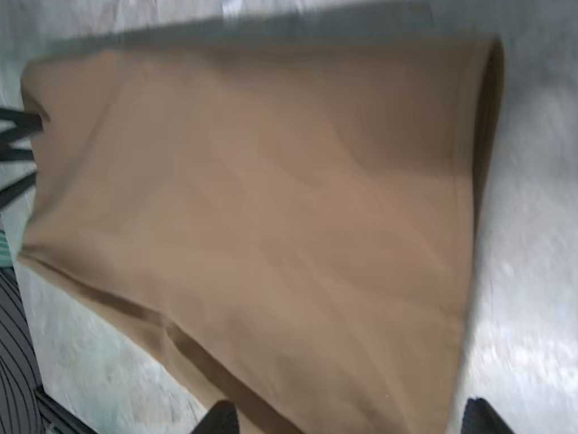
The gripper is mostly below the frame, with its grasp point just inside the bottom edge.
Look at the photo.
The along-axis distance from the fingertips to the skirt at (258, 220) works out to 12.2 cm.
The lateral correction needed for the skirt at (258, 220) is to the left.
